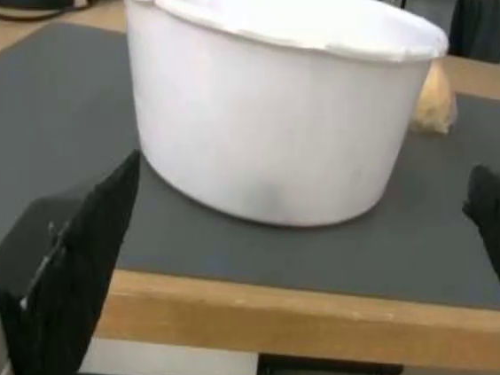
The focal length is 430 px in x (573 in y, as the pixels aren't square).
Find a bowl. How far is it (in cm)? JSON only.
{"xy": [270, 125], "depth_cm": 22.6}
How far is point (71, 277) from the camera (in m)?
0.09
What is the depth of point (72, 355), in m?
0.09
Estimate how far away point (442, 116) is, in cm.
43.8
